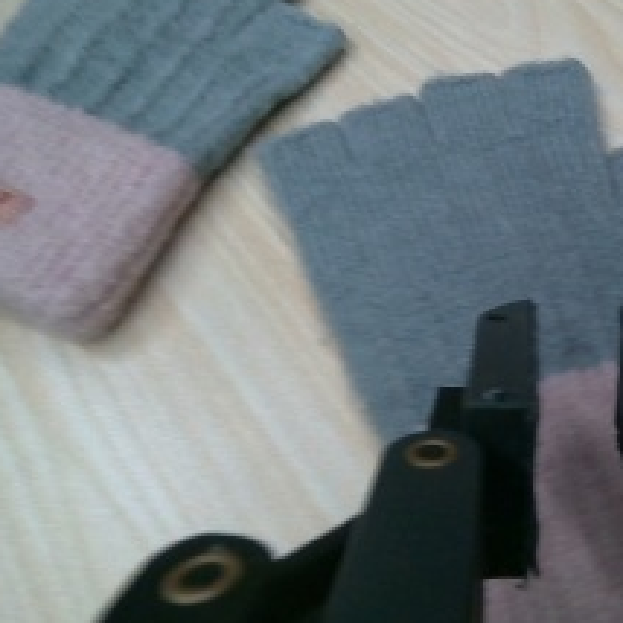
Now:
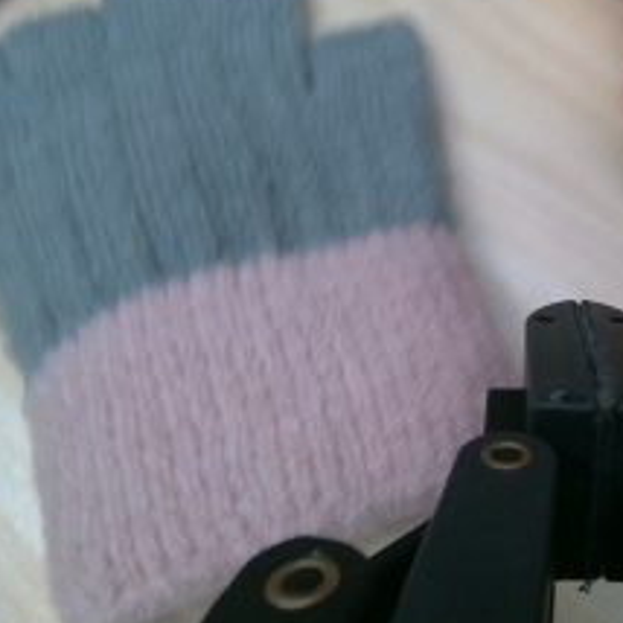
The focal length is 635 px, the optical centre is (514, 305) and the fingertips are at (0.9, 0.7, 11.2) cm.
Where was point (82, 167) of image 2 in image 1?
[433, 256]
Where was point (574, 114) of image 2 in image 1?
out of view
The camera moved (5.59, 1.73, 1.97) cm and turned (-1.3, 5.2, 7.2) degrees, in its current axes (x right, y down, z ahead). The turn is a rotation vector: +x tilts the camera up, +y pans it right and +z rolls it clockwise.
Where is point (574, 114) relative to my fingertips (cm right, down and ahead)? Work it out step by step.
Same point in image 1: out of view, so can't triangulate
Depth by eye ≈ 15.4 cm
Right of the camera = (x − centre x) × depth / focal length = (574 − 514) × 15.4 / 635 = 1.5 cm
Down from the camera = (y − centre y) × depth / focal length = (114 − 305) × 15.4 / 635 = -4.6 cm
From the fingertips = (right, down, depth) − fingertips = (1.5, -4.6, 15.4) − (0.9, 0.7, 11.2) = (0.6, -5.3, 4.2) cm
Between the fingers? no
